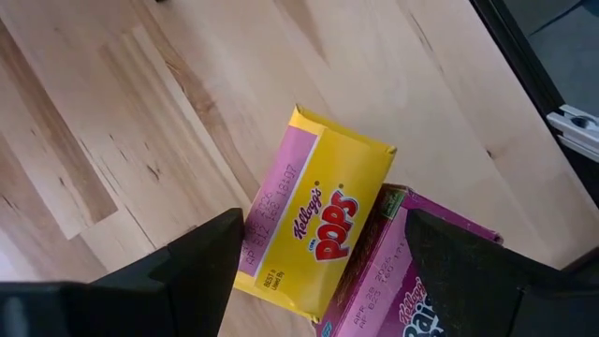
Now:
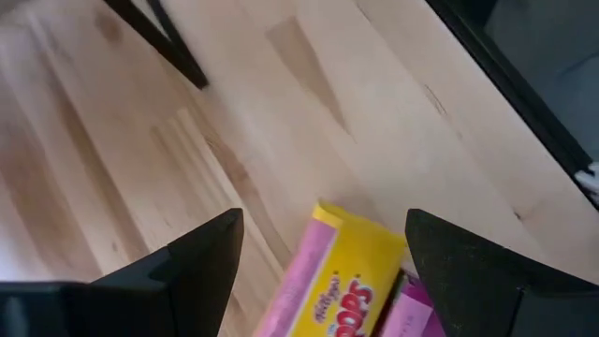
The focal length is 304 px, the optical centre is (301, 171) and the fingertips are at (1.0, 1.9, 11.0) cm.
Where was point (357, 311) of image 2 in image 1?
[340, 224]
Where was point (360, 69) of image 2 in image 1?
out of view
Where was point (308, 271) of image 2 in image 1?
[286, 183]
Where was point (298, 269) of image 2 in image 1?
[274, 181]
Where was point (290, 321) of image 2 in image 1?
[267, 239]
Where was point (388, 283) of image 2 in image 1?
[373, 195]
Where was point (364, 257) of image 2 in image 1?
[347, 170]
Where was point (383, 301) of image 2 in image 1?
[368, 214]
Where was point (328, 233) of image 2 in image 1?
[307, 140]
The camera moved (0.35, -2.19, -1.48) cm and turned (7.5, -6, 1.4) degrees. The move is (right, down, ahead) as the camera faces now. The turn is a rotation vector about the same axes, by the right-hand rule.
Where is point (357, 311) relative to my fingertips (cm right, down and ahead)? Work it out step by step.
Match in image 1: (340, 224)
Lens distortion: small
Corrected for the turn = (340, 224) rotated by (-7.5, 6, -1.4) degrees = (377, 266)
Parallax in y = 266 - 311 = -45 px
Pixels from centre = 266 - 171 = 95 px
Depth = (focal length × move down - pixels from centre × move ahead) / parallax = (304 × (-2.19) - 95 × (-1.48)) / (-45) = (-665.76 - (-140.6)) / (-45) = -525.16 / (-45) = 11.7 cm
Right of the camera = (x - centre x) × depth / focal length = (357 - 301) × 11.7 / 304 = 2.2 cm
Down from the camera = (y - centre y) × depth / focal length = (311 - 171) × 11.7 / 304 = 5.4 cm
From the fingertips = (right, down, depth) - fingertips = (2.2, 5.4, 11.7) - (1.0, 1.9, 11.0) = (1.2, 3.5, 0.7) cm
Would the fingertips close on that exact spot? no
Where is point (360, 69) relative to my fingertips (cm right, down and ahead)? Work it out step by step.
Match in image 1: out of view, so can't triangulate
Estimated depth ≈ 26.4 cm
Right of the camera = (x - centre x) × depth / focal length = (360 - 301) × 26.4 / 304 = 5.1 cm
Down from the camera = (y - centre y) × depth / focal length = (69 - 171) × 26.4 / 304 = -8.9 cm
From the fingertips = (right, down, depth) - fingertips = (5.1, -8.9, 26.4) - (1.0, 1.9, 11.0) = (4.1, -10.8, 15.4) cm
Would the fingertips close on that exact spot? no
